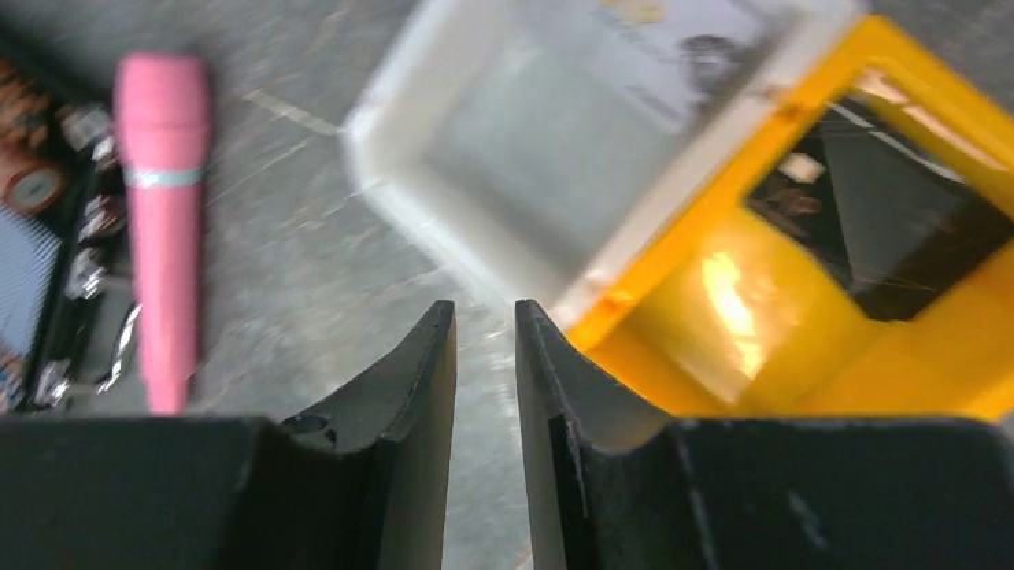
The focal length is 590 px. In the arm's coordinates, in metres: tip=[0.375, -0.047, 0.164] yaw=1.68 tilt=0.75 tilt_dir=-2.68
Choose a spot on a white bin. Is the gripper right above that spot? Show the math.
White bin: pixel (559, 107)
Where the gripper would land: (583, 221)
Gap right in the picture: about -0.012 m
Gap up in the picture: about 0.055 m
Picture right, in the arm's axes = (cos(yaw), sin(yaw)) = (cos(1.68), sin(1.68)) = (-0.109, 0.994)
Picture up, in the arm's axes = (-sin(yaw), cos(yaw)) = (-0.994, -0.109)
Move = gap right * picture right + gap up * picture up = -0.012 * (-0.109, 0.994) + 0.055 * (-0.994, -0.109) = (-0.053, -0.018) m
Target = tip + move = (0.375, -0.047) + (-0.053, -0.018) = (0.322, -0.065) m
Length of the move = sqrt((-0.053)^2 + (-0.018)^2) = 0.056 m
Lined up (within 0.02 m)? 0.056 >= 0.02, so no
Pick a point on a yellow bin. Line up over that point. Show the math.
Yellow bin: pixel (850, 288)
Where the gripper would land: (583, 221)
Gap right in the picture: about 0.116 m
Gap up in the picture: about -0.022 m
Picture right, in the arm's axes = (cos(yaw), sin(yaw)) = (cos(1.68), sin(1.68)) = (-0.109, 0.994)
Picture up, in the arm's axes = (-sin(yaw), cos(yaw)) = (-0.994, -0.109)
Move = gap right * picture right + gap up * picture up = 0.116 * (-0.109, 0.994) + (-0.022) * (-0.994, -0.109) = (0.009, 0.118) m
Target = tip + move = (0.375, -0.047) + (0.009, 0.118) = (0.384, 0.071) m
Length of the move = sqrt(0.009^2 + 0.118^2) = 0.118 m
Already lined up (within 0.02 m)? 0.118 >= 0.02, so no
